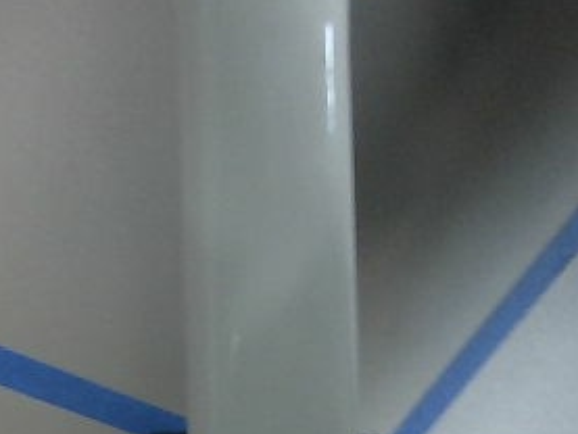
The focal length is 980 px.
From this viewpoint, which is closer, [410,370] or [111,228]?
[111,228]

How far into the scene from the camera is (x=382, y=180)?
0.240 meters

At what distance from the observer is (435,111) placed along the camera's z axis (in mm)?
236

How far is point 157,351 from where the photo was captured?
243mm

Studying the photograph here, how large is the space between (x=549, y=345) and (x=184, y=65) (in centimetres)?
17.3

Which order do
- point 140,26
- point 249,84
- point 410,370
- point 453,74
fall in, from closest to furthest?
point 249,84, point 140,26, point 453,74, point 410,370

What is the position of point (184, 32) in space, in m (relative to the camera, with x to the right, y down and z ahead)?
(-0.015, -0.026, 0.141)

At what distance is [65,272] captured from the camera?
8.90 inches

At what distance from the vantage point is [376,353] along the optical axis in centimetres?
26.3

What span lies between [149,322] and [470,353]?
0.299ft

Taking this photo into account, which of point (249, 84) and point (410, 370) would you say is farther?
point (410, 370)

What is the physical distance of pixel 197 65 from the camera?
0.139 meters

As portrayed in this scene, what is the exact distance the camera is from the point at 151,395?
9.77 inches

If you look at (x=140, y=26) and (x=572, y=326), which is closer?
(x=140, y=26)

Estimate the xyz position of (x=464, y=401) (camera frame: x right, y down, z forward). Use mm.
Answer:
(49, 52, 279)

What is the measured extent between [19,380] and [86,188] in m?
0.054

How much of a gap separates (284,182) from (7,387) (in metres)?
0.128

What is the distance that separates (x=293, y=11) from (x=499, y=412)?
0.586 feet

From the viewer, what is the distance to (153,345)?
0.793 ft

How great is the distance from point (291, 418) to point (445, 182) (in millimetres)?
123

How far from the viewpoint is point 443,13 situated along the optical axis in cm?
22.6

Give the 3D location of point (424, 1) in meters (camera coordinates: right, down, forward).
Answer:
(0.030, -0.048, 0.223)

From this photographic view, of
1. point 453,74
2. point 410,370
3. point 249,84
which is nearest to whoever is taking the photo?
point 249,84
